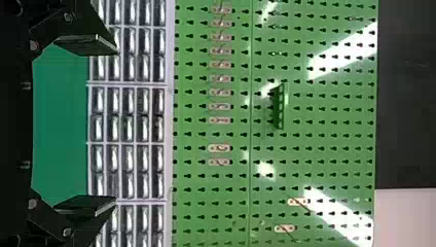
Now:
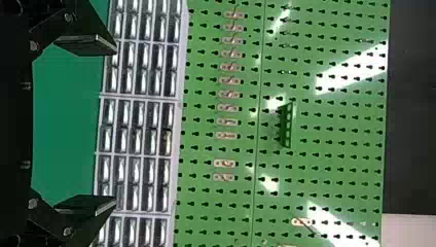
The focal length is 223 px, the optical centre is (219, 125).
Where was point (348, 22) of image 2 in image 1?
[337, 0]
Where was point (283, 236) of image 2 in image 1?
[280, 216]
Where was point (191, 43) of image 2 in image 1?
[179, 28]
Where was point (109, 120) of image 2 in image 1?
[99, 109]
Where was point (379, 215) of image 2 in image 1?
[372, 191]
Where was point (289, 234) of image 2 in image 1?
[286, 214]
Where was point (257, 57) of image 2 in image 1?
[247, 39]
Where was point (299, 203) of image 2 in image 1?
[295, 183]
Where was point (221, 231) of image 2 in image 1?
[219, 215]
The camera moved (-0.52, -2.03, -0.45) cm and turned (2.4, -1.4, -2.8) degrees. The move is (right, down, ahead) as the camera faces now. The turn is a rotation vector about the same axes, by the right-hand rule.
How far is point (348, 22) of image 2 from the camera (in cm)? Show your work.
Match in image 1: (337, 0)
Lens distortion: small
Corrected for the turn = (337, 0) rotated by (-2.4, 1.4, 2.8) degrees = (347, 16)
Parallax in y = 16 − 22 = -6 px, too small to triangulate
Depth ≈ 84.9 cm
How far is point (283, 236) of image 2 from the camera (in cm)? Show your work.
Match in image 1: (280, 216)
Lens distortion: small
Corrected for the turn = (280, 216) rotated by (-2.4, 1.4, 2.8) degrees = (282, 231)
Parallax in y = 231 − 236 = -5 px, too small to triangulate
Depth ≈ 80.2 cm
